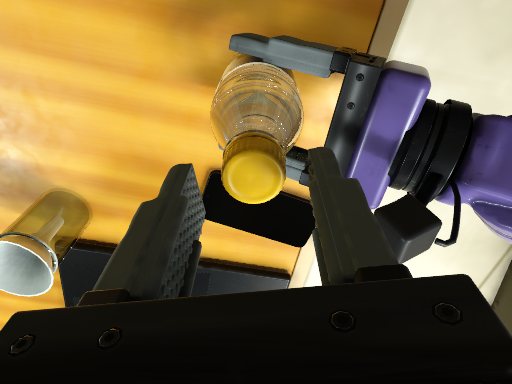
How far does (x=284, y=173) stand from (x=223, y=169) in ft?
0.094

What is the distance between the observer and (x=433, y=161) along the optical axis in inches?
7.77

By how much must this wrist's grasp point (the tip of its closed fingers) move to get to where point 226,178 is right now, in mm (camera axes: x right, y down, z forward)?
(-13, -2, 3)

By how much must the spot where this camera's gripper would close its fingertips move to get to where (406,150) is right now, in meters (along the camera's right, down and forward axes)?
(0.094, -0.021, 0.051)

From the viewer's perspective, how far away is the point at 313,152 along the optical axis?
0.139 m

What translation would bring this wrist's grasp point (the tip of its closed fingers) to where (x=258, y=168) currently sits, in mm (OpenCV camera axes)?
(2, -6, 0)

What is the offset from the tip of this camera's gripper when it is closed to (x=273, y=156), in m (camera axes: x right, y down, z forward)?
(0.009, -0.012, -0.003)

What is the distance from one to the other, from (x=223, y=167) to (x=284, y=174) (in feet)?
0.094

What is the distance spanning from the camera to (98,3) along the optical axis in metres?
0.310

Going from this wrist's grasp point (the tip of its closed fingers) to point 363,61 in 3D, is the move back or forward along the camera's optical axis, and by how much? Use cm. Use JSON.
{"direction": "forward", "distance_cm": 5.0}

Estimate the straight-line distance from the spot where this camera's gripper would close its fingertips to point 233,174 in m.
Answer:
0.010

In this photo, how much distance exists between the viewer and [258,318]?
6.2 cm

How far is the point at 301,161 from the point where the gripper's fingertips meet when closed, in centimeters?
10.9

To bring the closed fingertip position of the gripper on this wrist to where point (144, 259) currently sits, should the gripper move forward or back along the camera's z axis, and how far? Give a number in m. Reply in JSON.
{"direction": "back", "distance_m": 0.057}

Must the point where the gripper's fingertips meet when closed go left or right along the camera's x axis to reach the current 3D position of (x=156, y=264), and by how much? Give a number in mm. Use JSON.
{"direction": "left", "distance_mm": 27}

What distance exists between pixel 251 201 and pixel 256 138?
0.100 feet

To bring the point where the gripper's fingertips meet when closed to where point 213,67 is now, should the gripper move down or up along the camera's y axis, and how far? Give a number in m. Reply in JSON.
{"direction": "up", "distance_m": 0.122}

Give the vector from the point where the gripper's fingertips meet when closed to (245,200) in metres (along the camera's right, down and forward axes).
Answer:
(-0.004, 0.009, 0.009)

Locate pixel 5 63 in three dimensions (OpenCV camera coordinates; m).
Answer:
(-0.256, -0.131, 0.340)

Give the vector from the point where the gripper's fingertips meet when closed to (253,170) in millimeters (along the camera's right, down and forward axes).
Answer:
(0, -6, 1)
